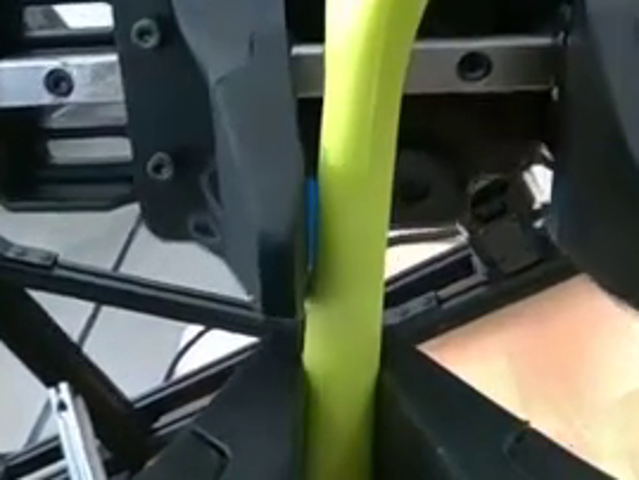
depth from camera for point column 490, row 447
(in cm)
Around 7 cm.
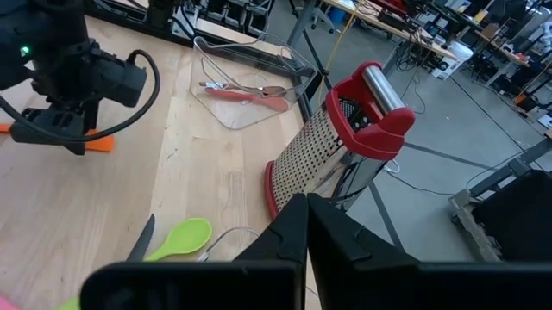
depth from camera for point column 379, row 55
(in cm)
Around 444 cm.
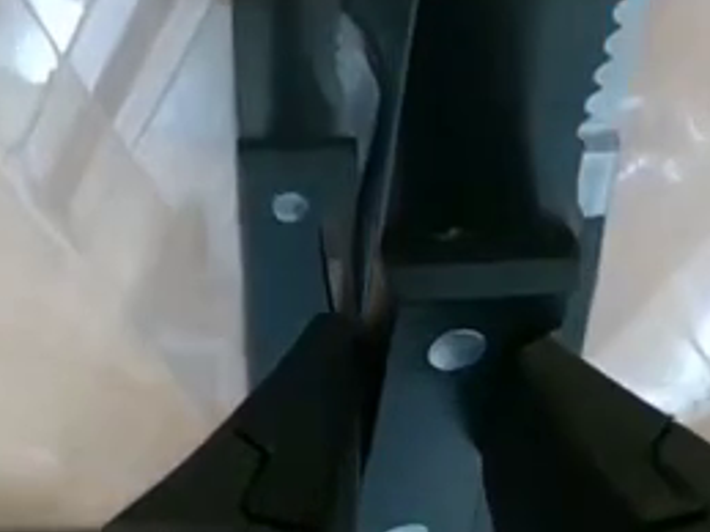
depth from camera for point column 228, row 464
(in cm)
Around 7 cm.
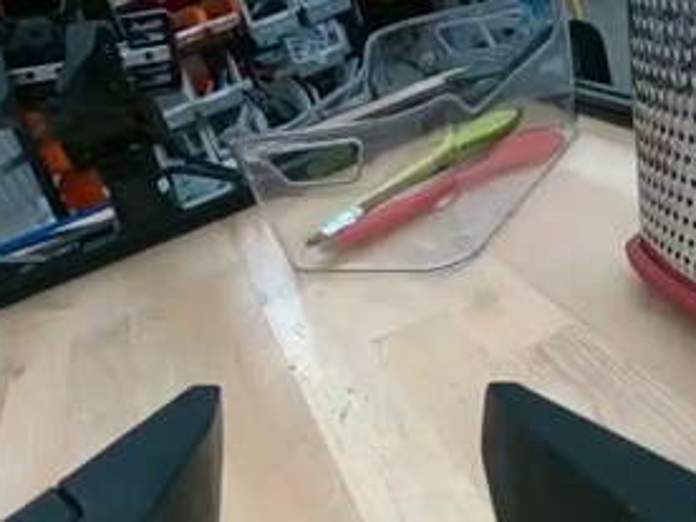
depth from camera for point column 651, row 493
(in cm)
Around 8 cm.
